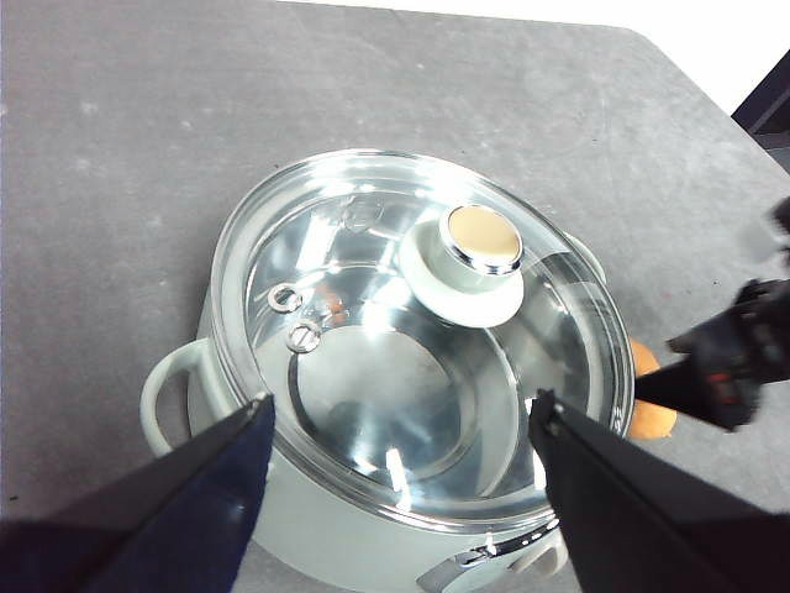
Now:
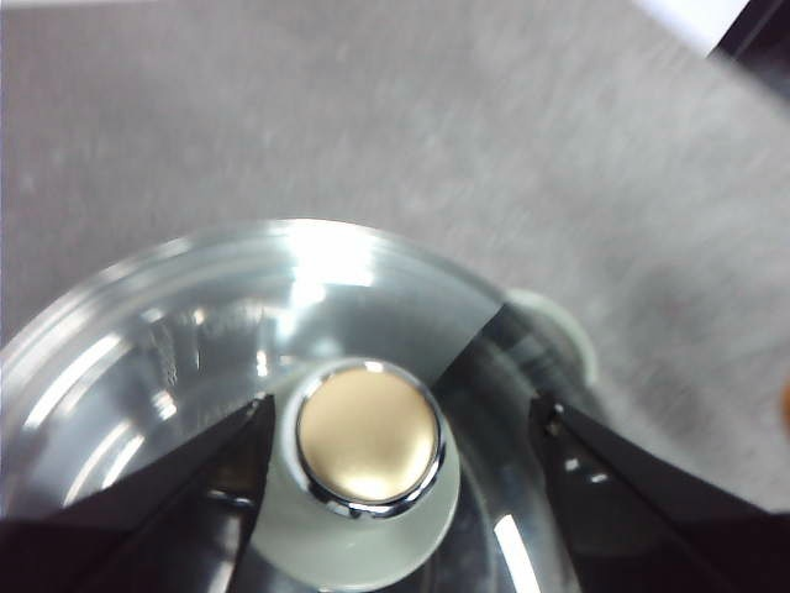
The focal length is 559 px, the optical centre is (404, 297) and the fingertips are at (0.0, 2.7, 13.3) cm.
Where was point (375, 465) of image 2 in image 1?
[489, 249]
